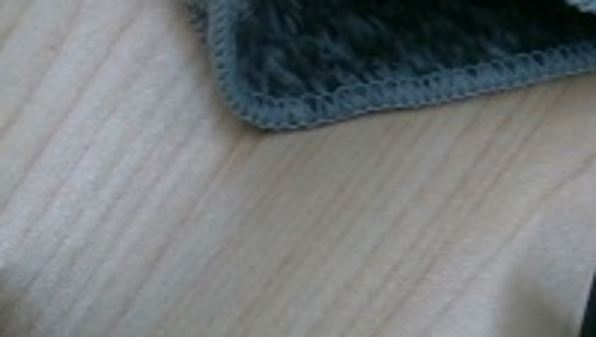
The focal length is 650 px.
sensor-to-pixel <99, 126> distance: 10.9 cm.
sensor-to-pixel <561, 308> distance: 10.4 cm.
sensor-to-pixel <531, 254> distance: 10.7 cm.
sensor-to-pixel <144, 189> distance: 10.5 cm.
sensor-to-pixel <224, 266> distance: 10.0 cm.
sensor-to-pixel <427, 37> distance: 12.2 cm.
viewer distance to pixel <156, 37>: 11.8 cm.
